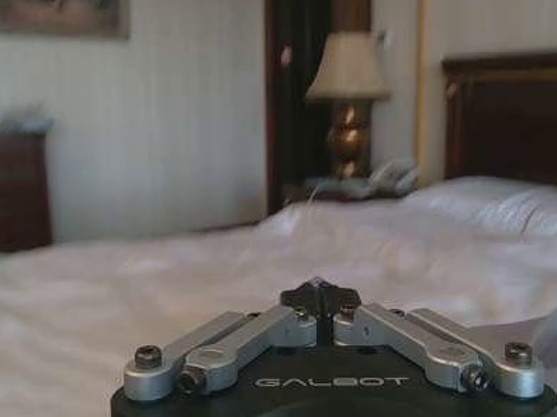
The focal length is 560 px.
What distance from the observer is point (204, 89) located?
12.433 feet

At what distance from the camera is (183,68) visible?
12.092ft

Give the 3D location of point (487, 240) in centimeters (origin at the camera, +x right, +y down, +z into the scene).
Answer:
(53.5, 8.1, 141.9)

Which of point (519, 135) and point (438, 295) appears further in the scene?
point (519, 135)

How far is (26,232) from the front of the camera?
2901 mm

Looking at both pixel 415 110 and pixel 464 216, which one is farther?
pixel 415 110

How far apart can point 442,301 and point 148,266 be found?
29.54 inches

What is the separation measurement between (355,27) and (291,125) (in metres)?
1.122

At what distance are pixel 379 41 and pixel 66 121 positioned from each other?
1.928m

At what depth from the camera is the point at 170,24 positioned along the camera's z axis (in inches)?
141.19

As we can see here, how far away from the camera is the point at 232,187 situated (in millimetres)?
4032

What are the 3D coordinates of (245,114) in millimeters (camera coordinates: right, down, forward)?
(-238, -686, 3981)

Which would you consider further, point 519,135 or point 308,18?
point 308,18

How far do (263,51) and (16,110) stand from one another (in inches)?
70.09

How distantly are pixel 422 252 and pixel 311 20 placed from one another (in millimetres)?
2842

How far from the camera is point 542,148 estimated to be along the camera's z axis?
2.118 meters

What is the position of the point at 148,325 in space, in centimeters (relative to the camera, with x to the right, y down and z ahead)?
(-25.1, 22.4, 109.1)

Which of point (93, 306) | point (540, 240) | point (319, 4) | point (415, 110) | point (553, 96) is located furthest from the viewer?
point (319, 4)

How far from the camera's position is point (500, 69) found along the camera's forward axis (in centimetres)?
221.5

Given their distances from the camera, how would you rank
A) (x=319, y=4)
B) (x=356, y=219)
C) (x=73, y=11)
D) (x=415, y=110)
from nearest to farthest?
1. (x=356, y=219)
2. (x=415, y=110)
3. (x=73, y=11)
4. (x=319, y=4)

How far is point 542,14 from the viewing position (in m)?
2.084

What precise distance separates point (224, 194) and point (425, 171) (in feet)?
5.559

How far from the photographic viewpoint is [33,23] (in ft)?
10.381
